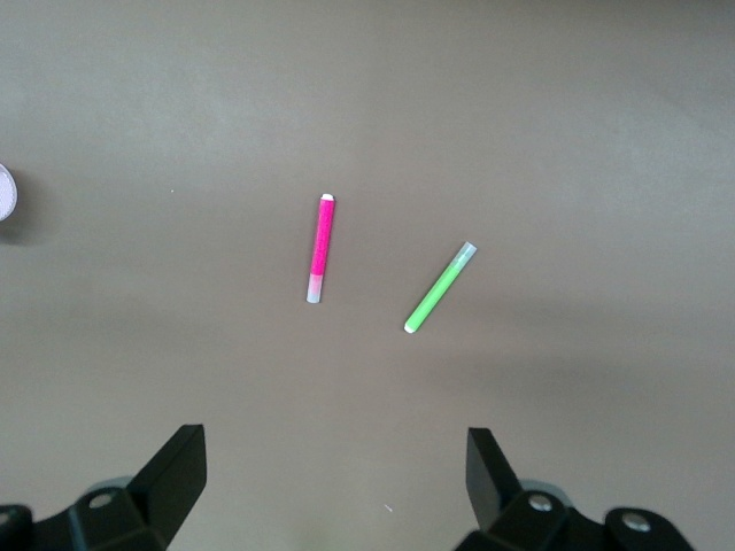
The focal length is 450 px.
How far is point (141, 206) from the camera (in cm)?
54.2
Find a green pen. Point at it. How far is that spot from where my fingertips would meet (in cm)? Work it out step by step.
Where the fingertips would meet: at (341, 439), depth ≈ 16.4 cm
Green pen: at (467, 249), depth ≈ 53.5 cm
Forward = object depth − fingertip depth = 53.5 − 16.4 = 37.1 cm
Right of the fingertips ≈ 12.8 cm
Down from the fingertips ≈ -9.3 cm
Straight-line distance = √(forward² + right² + down²) = √(37.1² + 12.8² + (-9.3)²) = 40.3 cm
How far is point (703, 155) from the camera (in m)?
0.512
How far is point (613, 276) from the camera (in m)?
0.545
